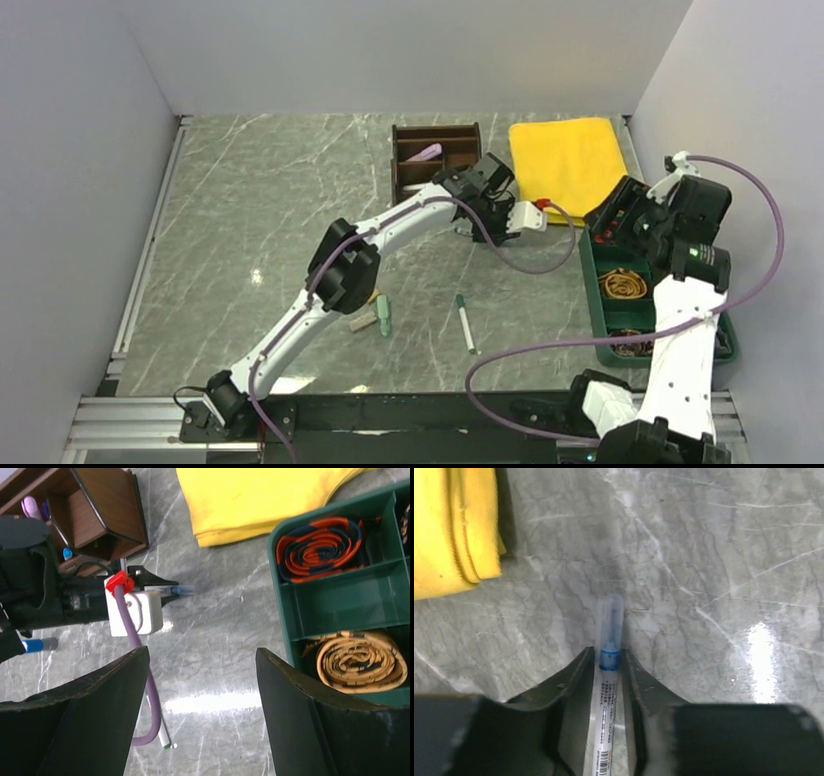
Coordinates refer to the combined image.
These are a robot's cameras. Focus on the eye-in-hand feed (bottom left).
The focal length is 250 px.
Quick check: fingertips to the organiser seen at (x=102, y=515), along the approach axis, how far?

Roughly 249 mm ahead of the tips.

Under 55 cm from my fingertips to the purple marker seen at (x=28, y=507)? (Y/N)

Y

